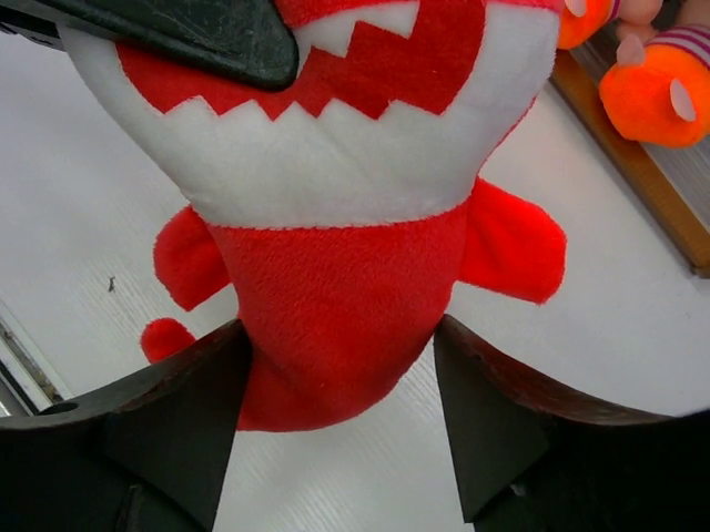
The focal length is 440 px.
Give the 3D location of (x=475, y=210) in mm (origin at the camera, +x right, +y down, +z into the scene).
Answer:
(35, -18, 131)

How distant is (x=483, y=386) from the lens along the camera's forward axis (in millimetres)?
93

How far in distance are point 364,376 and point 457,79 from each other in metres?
0.083

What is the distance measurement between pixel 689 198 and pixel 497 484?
1.311ft

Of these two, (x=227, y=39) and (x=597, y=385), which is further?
(x=597, y=385)

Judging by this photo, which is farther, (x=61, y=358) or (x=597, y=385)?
(x=597, y=385)

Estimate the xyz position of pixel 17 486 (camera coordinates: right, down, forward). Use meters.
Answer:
(-0.041, 0.026, 0.052)

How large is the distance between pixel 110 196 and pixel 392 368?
31.7 centimetres

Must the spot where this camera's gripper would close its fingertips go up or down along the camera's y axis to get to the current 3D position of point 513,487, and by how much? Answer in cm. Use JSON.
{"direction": "down", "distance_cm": 1.9}

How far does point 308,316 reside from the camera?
0.116 metres

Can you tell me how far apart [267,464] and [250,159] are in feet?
0.948

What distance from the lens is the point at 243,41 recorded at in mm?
100

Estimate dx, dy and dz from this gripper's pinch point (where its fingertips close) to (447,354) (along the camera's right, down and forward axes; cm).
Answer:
(3.2, 0.6, -2.0)

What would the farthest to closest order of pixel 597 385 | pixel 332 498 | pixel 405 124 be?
pixel 597 385 > pixel 332 498 > pixel 405 124

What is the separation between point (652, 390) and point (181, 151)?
1.308 feet

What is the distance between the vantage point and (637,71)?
0.311 metres

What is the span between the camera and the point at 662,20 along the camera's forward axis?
33.8 cm

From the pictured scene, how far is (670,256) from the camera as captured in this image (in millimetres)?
373

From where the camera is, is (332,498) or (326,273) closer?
(326,273)

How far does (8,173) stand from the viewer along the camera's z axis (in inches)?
13.82

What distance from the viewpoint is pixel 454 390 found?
0.394 ft

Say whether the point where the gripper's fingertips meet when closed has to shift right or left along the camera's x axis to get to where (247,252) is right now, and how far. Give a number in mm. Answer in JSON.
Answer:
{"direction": "left", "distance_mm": 22}

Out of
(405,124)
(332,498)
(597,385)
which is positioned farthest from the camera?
(597,385)

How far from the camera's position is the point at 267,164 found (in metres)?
0.100

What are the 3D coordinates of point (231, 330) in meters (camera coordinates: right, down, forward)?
(-0.037, 0.018, 0.129)

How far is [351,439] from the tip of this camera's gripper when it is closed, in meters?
0.216

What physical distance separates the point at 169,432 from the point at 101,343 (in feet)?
0.977
